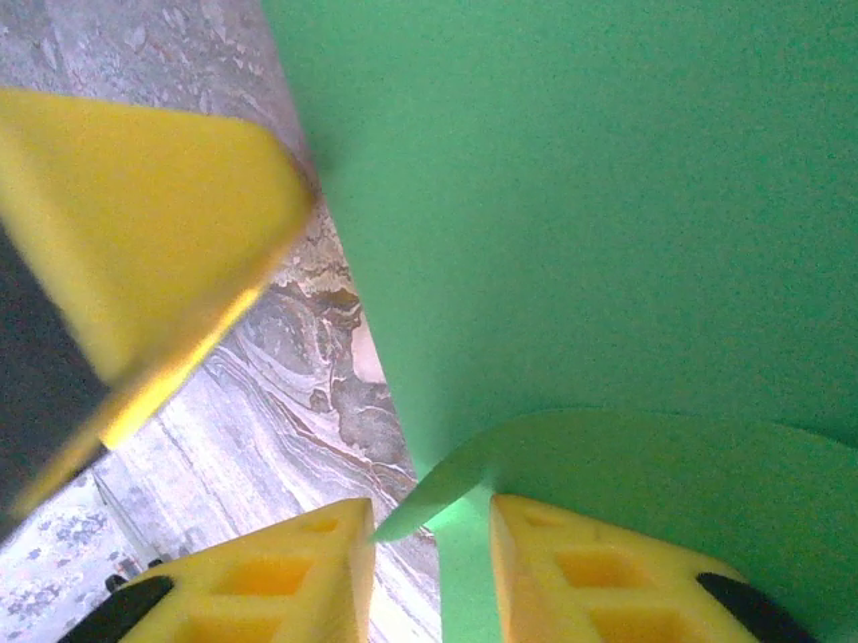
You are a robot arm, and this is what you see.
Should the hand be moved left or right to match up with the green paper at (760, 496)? right
